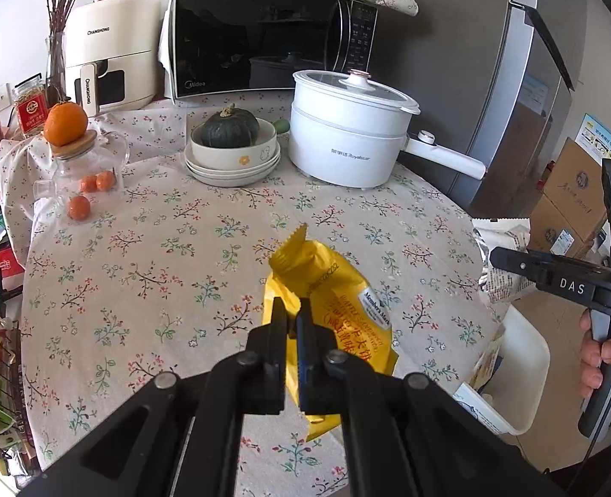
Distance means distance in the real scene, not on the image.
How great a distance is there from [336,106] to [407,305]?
30.2cm

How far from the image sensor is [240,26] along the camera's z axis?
1.153ft

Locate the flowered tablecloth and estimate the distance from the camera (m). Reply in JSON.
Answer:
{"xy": [153, 261], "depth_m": 0.297}

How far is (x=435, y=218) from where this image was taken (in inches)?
17.95

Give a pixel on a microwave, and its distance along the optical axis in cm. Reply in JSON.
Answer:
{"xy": [260, 39], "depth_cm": 39.3}

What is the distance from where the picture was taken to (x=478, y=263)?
384 millimetres

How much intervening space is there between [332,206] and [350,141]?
112 mm

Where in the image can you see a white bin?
[520,372]

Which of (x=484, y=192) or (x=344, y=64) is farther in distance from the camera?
(x=484, y=192)

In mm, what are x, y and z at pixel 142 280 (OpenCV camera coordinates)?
(-197, 41, 274)

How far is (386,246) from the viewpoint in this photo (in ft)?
1.253

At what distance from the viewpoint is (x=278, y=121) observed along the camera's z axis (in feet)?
1.546

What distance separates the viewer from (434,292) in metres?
0.330

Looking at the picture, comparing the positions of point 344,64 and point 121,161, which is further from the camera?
point 344,64

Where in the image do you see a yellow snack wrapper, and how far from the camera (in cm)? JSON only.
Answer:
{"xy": [336, 300], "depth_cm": 13.1}

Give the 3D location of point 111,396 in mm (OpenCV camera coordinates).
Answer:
(-187, 149, 173)

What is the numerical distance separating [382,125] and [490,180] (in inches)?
15.72

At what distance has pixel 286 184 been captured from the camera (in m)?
0.452

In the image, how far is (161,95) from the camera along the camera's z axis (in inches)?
19.32

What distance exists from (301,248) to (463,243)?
1.342 feet

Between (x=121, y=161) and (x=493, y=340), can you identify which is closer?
(x=493, y=340)

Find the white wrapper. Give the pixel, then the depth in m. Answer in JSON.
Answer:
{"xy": [505, 238], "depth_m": 0.190}
